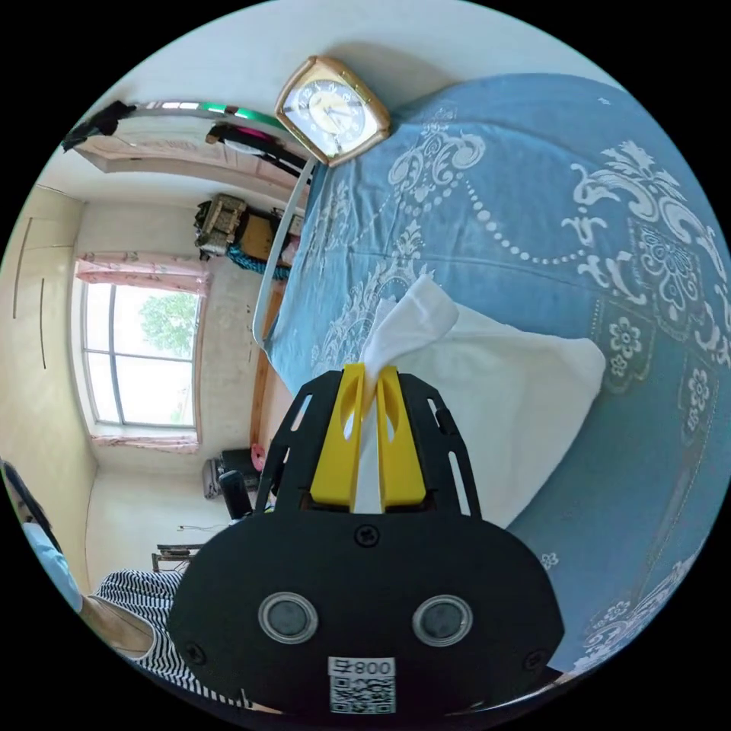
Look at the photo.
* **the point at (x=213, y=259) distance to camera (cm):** 227.1
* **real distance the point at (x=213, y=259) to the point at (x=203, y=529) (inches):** 175.5
